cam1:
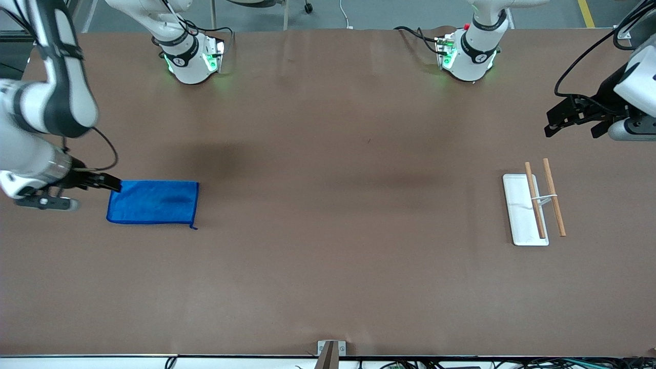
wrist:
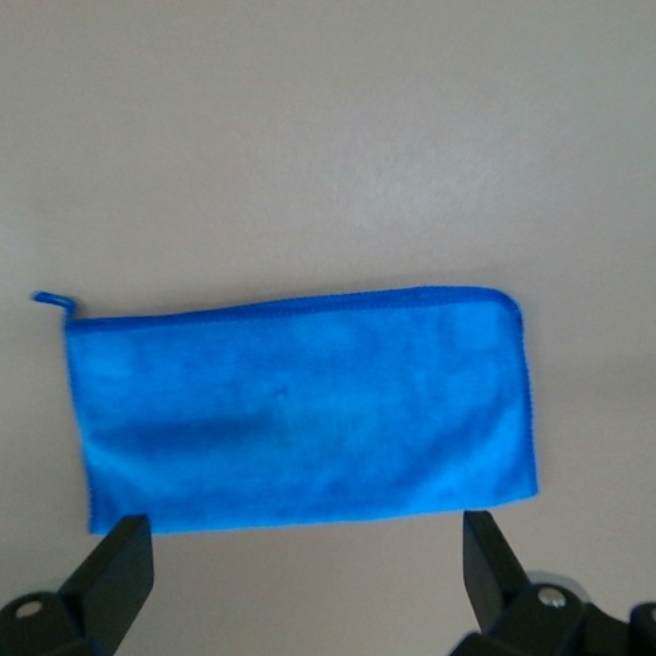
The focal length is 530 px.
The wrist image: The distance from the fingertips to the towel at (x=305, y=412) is 7.0 inches.
